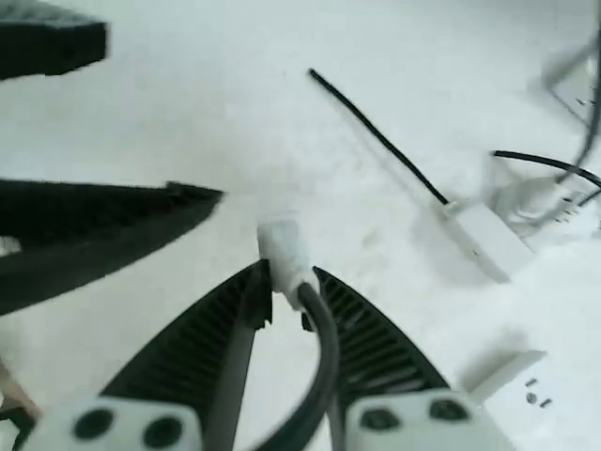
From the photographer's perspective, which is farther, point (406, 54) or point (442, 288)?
point (406, 54)

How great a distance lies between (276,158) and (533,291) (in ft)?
0.58

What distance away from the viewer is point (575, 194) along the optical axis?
251 millimetres

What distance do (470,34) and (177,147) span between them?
8.93 inches

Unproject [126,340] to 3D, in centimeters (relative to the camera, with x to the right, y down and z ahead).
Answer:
(-9.6, 6.9, 24.3)

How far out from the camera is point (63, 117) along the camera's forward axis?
28.7 cm

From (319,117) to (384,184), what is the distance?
0.209ft

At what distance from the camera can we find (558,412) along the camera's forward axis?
233mm

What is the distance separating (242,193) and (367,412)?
0.21 metres

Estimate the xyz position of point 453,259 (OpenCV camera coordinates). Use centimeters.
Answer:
(9.6, 2.5, 25.9)

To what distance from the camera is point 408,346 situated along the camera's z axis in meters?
0.10

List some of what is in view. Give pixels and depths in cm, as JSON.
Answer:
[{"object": "white plug", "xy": [282, 247], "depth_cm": 13.4}]

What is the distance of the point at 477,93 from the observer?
297 millimetres

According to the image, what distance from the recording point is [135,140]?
0.925ft

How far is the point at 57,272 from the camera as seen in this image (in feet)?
0.28

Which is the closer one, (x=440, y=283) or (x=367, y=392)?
(x=367, y=392)

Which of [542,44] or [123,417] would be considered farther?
[542,44]

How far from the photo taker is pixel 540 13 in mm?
323
